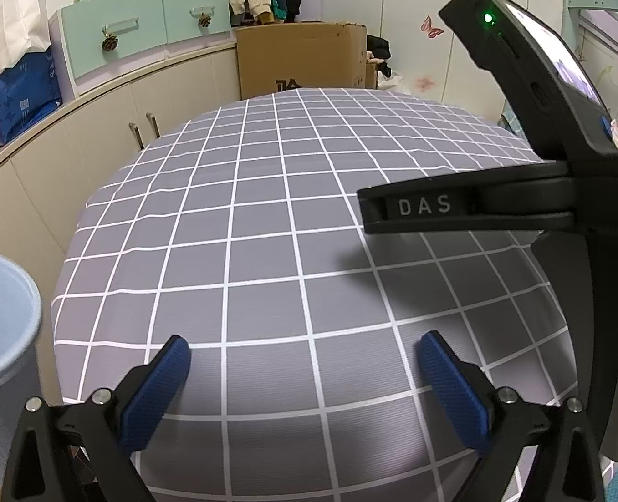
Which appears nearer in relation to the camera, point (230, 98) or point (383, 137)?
point (383, 137)

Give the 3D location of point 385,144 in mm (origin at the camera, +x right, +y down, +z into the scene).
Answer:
(74, -103, 248)

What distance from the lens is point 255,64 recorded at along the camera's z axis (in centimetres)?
87.4

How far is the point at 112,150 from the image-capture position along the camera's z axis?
56.1 cm

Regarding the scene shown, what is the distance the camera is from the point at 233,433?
0.08m

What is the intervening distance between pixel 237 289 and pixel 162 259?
2.06 inches

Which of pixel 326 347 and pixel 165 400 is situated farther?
pixel 326 347

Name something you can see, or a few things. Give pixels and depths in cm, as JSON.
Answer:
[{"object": "grey checked tablecloth", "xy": [283, 208], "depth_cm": 17.3}]

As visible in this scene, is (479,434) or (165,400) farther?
(165,400)

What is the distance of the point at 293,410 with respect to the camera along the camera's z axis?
0.09 m

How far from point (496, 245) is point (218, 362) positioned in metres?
0.17

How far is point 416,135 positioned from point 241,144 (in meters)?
0.18

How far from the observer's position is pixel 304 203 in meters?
0.18

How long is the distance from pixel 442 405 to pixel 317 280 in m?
0.08

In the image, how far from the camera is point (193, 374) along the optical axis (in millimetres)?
97

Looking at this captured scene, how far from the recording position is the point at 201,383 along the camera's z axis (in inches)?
3.71

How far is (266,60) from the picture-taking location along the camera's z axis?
85.1 cm

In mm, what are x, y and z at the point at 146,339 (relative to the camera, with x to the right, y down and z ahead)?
(-73, 40, 106)
